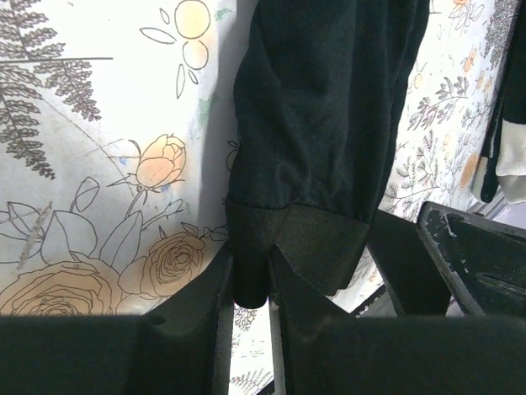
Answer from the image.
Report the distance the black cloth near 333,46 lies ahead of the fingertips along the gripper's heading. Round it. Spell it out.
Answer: five centimetres
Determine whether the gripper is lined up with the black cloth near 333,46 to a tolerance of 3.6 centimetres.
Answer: no
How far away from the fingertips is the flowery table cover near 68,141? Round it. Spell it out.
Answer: eight centimetres
